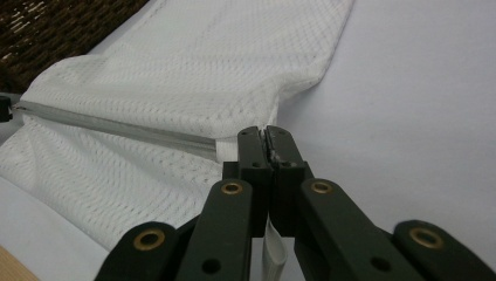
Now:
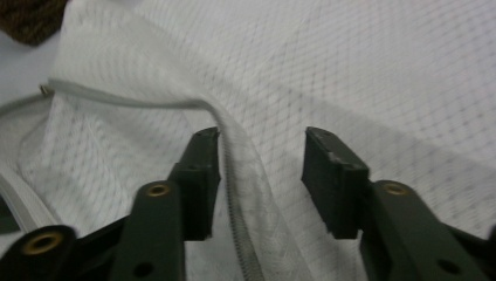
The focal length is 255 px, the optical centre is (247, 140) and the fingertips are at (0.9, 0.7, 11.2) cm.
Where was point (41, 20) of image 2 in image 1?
[34, 68]
